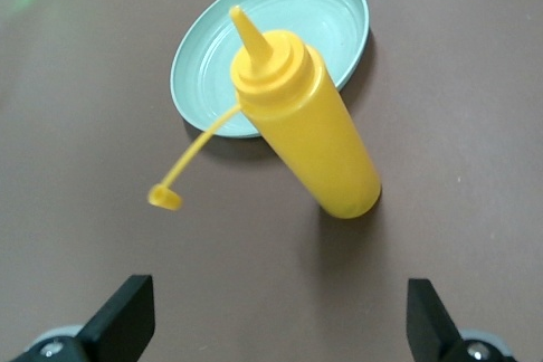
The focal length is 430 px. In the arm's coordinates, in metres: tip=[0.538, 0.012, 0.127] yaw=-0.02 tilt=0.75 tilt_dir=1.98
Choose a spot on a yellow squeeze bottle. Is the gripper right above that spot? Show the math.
Yellow squeeze bottle: at (286, 94)
Where the gripper would land: (368, 326)
Error right in the picture ≈ 0.006 m (measured in the arm's xy plane; from this camera angle, the point appears left of the landing spot)
Error up in the picture ≈ 0.079 m
Picture right, in the arm's axes = (cos(yaw), sin(yaw)) = (cos(-0.02), sin(-0.02)) = (1.000, -0.020)
Picture up, in the arm's axes = (-sin(yaw), cos(yaw)) = (0.020, 1.000)
Move = error right * picture right + error up * picture up = 0.006 * (1.000, -0.020) + 0.079 * (0.020, 1.000) = (0.008, 0.079) m
New position = tip + move = (0.538, 0.012) + (0.008, 0.079) = (0.546, 0.091) m
Distance to move = sqrt(0.008^2 + 0.079^2) = 0.079 m
Lined up (within 0.02 m)? 0.079 >= 0.02, so no
